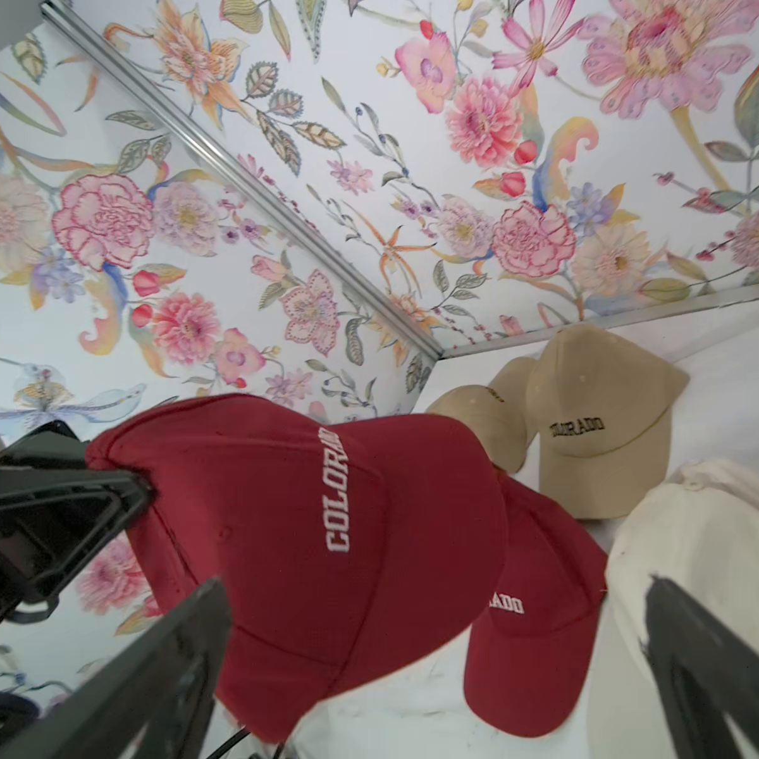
(1) How far does the dark red cap at column 315, row 525 sit from the gripper fingertips?
a) 30 mm
b) 64 mm
c) 139 mm
d) 301 mm
Solution: c
